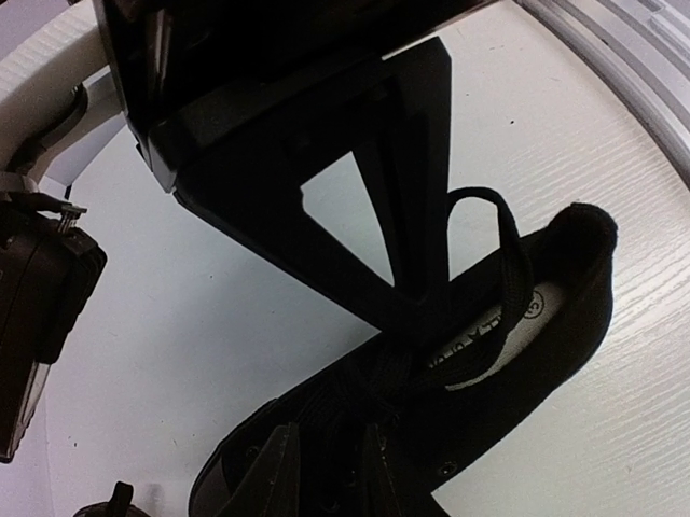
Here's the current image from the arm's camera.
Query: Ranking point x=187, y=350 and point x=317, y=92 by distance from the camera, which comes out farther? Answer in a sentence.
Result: That would be point x=187, y=350.
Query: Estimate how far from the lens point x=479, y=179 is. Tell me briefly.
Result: 19.6 centimeters, roughly.
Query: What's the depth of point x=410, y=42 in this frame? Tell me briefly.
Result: Estimated at 6.7 centimeters.
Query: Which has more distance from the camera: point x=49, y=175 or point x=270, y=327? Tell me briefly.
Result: Probably point x=49, y=175.
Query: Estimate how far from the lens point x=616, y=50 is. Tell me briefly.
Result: Roughly 16.2 centimeters.
